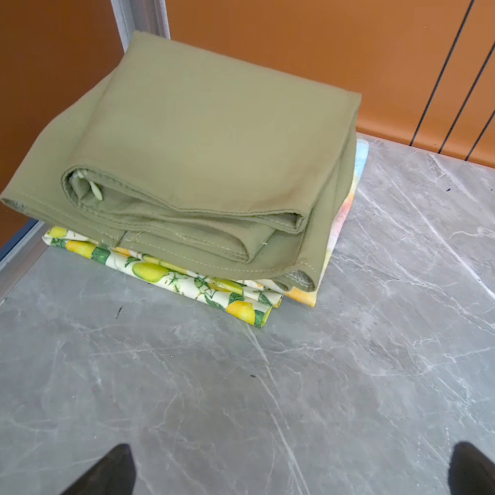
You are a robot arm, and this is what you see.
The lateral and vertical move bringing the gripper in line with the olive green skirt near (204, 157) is 2.5 inches to the left and 2.1 inches up.
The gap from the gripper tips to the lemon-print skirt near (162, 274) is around 6.9 inches.
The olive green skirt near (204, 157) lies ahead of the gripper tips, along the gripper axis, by 7.1 inches.
